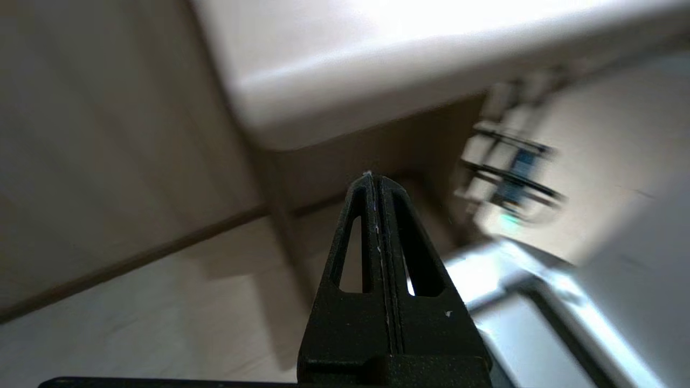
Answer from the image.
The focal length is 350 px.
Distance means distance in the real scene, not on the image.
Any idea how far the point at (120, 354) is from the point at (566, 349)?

957 mm

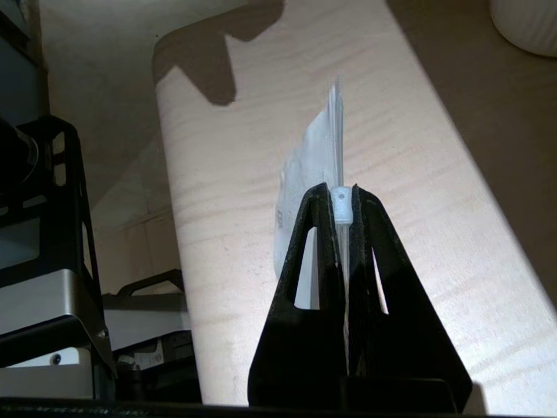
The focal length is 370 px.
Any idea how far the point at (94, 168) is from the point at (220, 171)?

1213 mm

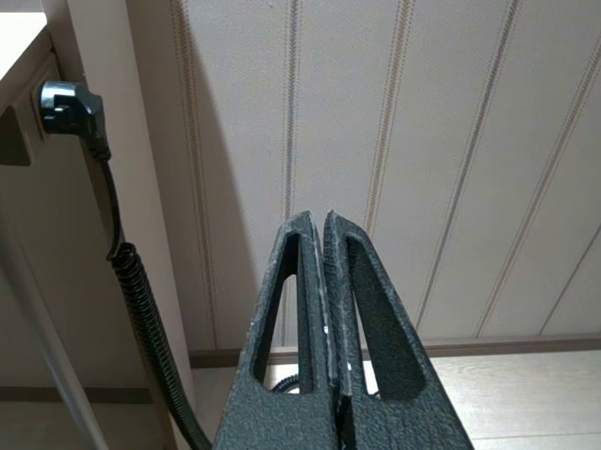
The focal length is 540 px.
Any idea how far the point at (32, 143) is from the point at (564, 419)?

983 mm

